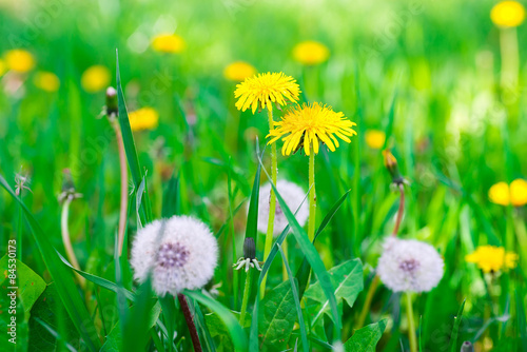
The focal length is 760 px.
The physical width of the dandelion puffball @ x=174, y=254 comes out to 4.0 centimeters.
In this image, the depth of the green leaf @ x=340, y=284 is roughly 41.5 centimeters.
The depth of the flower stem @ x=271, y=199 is 37.2 centimeters.
